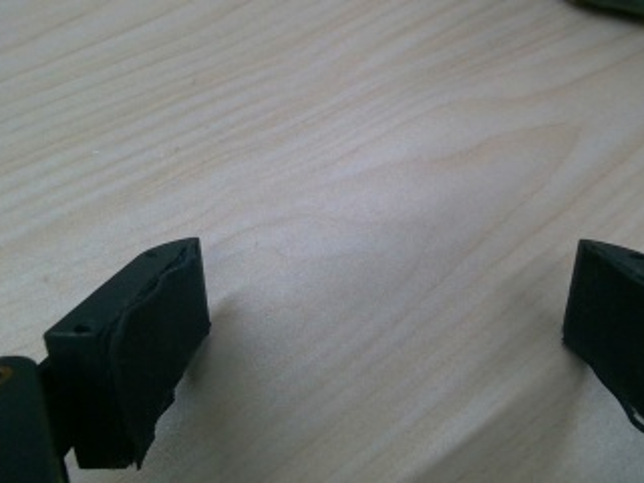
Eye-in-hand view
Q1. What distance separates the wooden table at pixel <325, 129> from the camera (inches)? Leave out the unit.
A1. 5.1

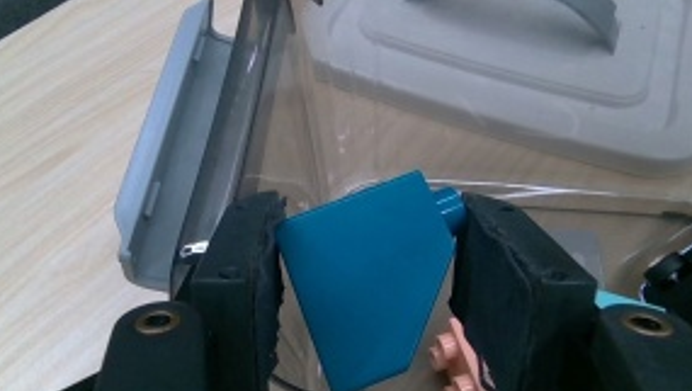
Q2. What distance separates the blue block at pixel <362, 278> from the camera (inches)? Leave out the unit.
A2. 3.8

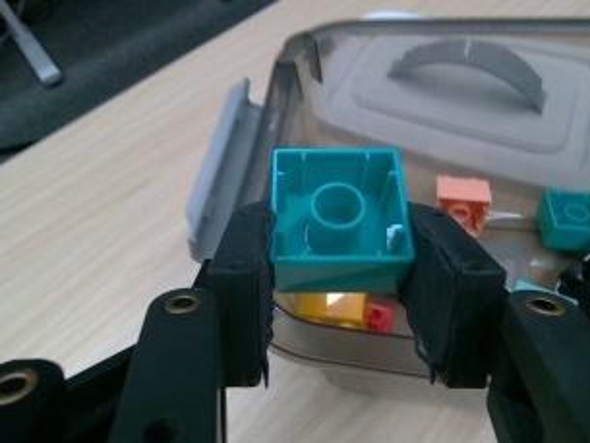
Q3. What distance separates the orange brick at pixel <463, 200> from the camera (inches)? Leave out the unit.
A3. 9.9

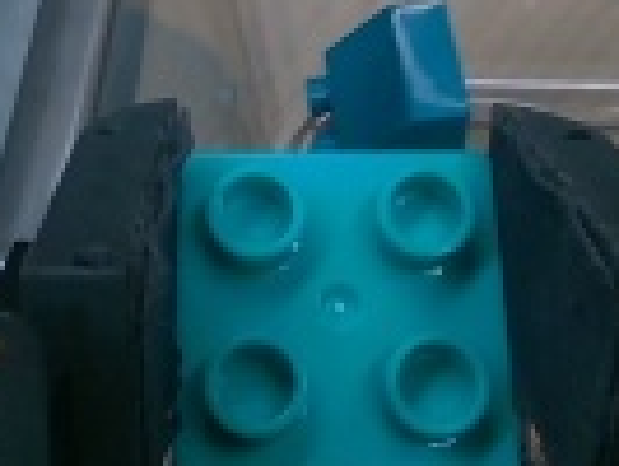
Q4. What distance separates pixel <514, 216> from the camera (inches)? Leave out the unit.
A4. 3.9

